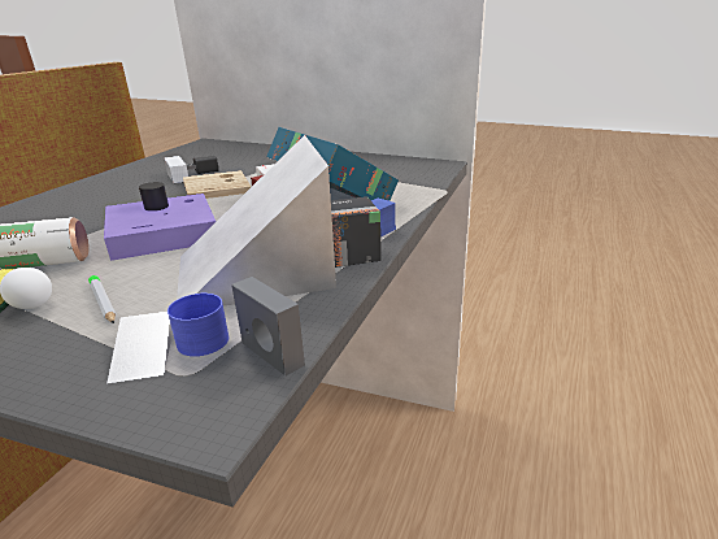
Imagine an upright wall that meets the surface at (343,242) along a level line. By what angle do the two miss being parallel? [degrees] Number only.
0
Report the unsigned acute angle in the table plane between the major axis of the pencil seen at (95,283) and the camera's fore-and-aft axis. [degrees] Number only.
31
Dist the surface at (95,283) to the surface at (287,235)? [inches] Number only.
9
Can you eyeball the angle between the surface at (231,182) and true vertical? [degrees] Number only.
88
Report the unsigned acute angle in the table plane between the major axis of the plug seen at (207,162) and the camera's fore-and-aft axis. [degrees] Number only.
63
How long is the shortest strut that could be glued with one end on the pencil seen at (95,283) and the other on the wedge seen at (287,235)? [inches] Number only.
2
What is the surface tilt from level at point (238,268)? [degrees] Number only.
90
